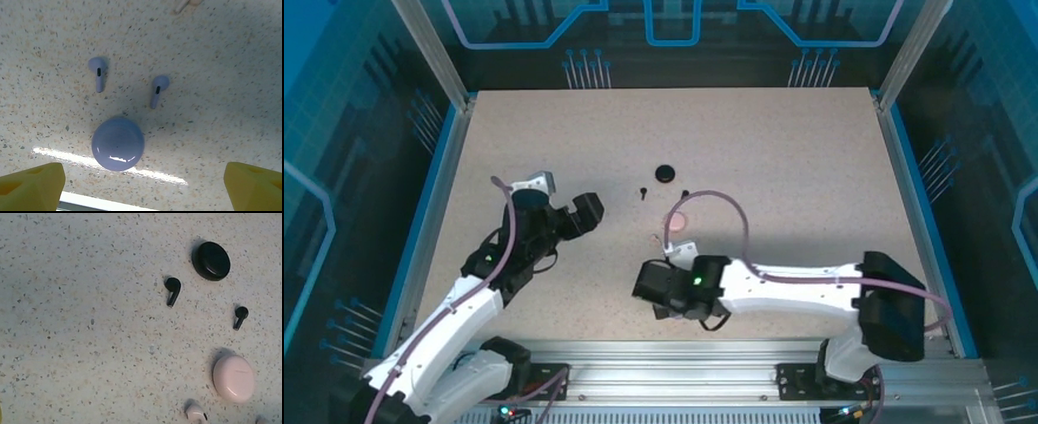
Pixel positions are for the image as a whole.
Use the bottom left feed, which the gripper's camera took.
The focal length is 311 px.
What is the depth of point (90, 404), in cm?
25.1
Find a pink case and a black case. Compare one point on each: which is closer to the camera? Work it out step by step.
Pink case: pixel (233, 376), depth ≈ 31.3 cm
Black case: pixel (211, 260), depth ≈ 36.1 cm
Comparison: 31.3 < 36.1
Answer: pink case
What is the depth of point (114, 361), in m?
0.275
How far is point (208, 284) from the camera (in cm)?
37.0
